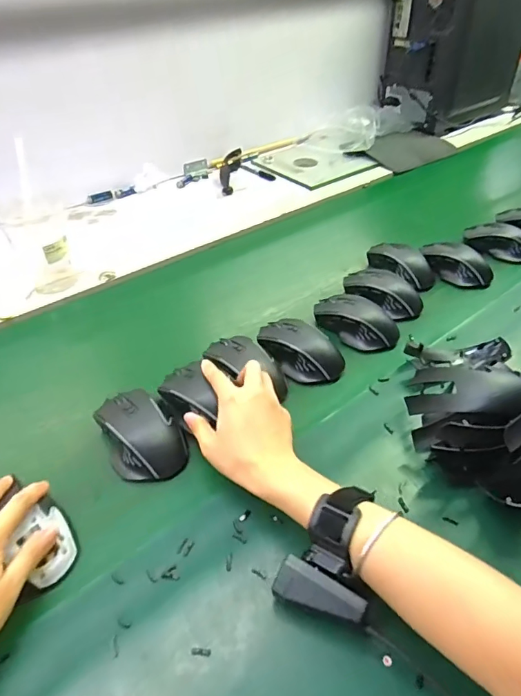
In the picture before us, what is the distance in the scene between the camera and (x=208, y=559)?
404 millimetres

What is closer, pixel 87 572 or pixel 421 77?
pixel 87 572

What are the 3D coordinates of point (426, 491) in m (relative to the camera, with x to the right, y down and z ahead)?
(0.159, 0.136, 0.451)

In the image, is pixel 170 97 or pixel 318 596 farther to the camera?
pixel 170 97

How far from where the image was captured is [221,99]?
0.972m

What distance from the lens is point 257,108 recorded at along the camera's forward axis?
40.54 inches

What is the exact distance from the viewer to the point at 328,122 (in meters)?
1.168

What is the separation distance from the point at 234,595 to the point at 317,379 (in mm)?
257

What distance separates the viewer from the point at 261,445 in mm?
419

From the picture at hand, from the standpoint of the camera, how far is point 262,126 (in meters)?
1.067

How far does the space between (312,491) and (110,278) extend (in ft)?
1.612

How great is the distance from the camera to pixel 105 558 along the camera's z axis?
16.27 inches

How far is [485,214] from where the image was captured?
0.882 m

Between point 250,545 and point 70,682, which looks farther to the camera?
point 250,545

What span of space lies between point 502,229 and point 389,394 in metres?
0.422

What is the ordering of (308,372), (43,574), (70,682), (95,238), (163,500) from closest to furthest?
1. (70,682)
2. (43,574)
3. (163,500)
4. (308,372)
5. (95,238)

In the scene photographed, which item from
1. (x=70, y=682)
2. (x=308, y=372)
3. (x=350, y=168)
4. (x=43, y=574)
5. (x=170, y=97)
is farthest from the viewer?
(x=350, y=168)

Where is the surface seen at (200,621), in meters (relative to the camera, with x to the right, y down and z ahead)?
(-0.046, 0.209, 0.370)

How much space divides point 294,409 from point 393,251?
333mm

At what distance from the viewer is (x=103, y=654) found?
358 mm

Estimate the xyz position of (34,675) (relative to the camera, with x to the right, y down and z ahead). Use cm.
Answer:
(-16.3, 23.6, 35.3)

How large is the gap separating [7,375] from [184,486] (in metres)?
0.506

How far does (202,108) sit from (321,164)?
281 mm
